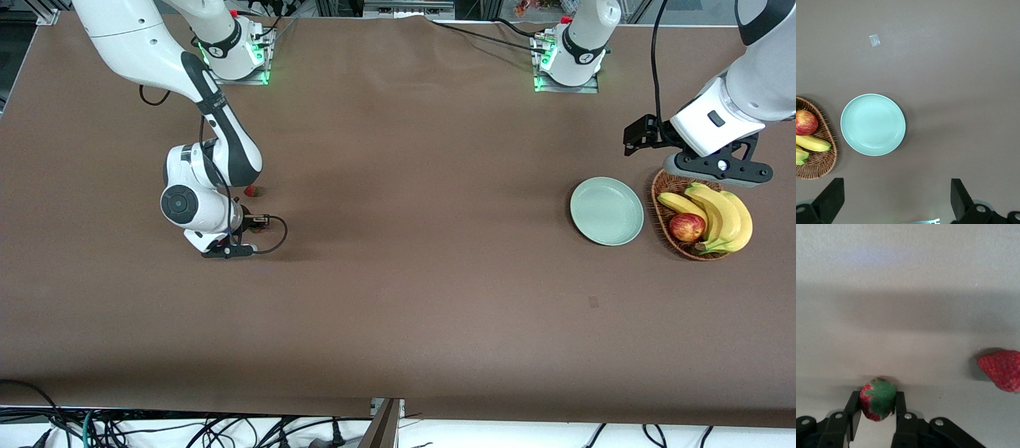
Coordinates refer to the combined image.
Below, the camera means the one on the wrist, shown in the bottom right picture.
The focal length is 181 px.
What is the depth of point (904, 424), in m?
0.109
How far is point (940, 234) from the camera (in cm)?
12.0
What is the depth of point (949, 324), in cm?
14.0
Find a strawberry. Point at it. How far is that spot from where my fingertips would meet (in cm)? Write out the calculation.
Where the fingertips would meet: pixel (878, 402), depth ≈ 16.4 cm
Strawberry: pixel (878, 401), depth ≈ 14.0 cm
Forward = object depth - fingertip depth = 14.0 - 16.4 = -2.4 cm
Right of the fingertips ≈ 0.1 cm
Down from the fingertips ≈ -0.9 cm
Distance = √(forward² + right² + down²) = √((-2.4)² + 0.1² + (-0.9)²) = 2.6 cm
